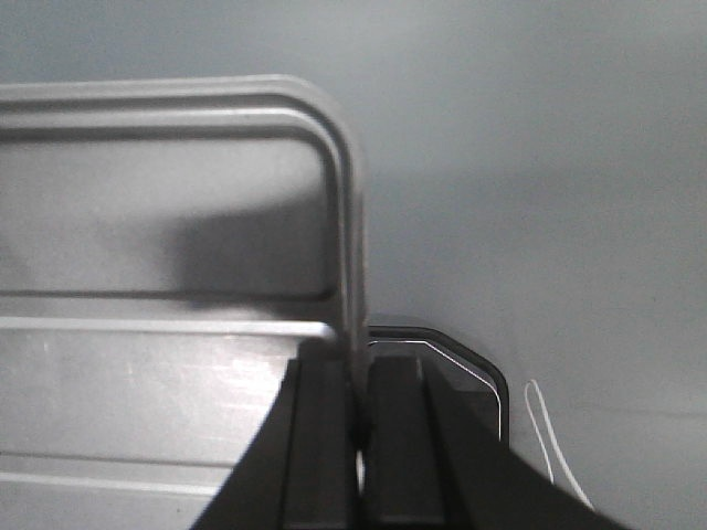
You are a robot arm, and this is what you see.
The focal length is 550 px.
Quick one: depth of the surface at (491,64)? Approximately 93.1 cm.
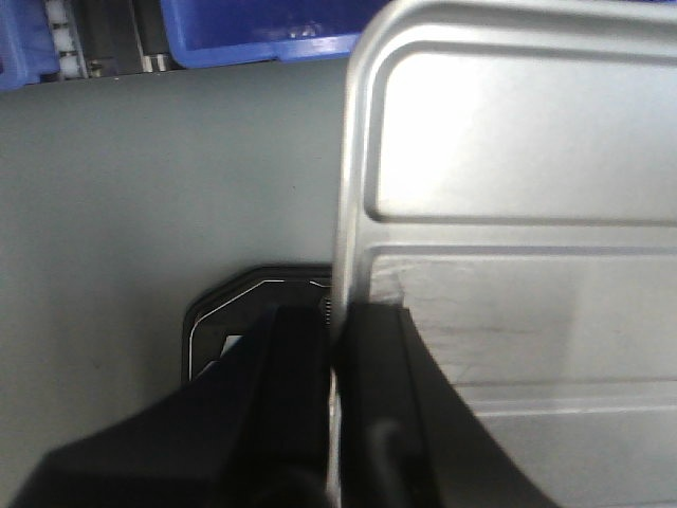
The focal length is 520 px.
Quick one: depth of the surface at (579,425)? Approximately 15.1 cm.
